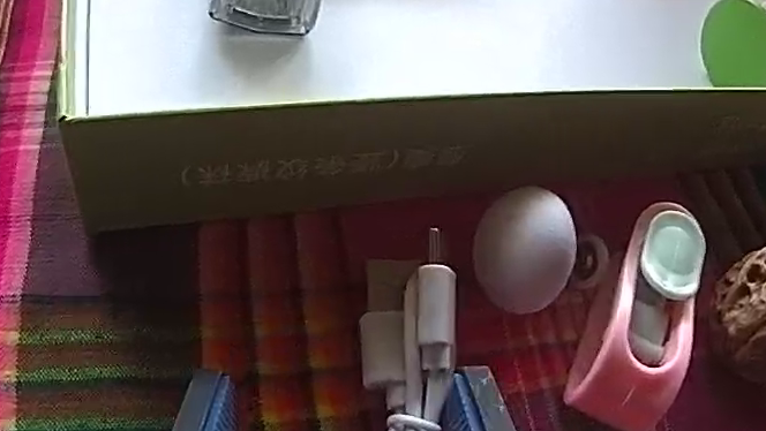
Trimming the picture strip by strip from its top, does the green spool survive longer than the white ball? Return JSON. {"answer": "no"}
Tracing a straight line with your finger from the green spool toward the white ball, do you move left or right? Return JSON. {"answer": "left"}
If the white ball slid steadily leftward across the picture while the green spool stayed put, would their side-to-side gap shrink at first? Return JSON. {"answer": "no"}
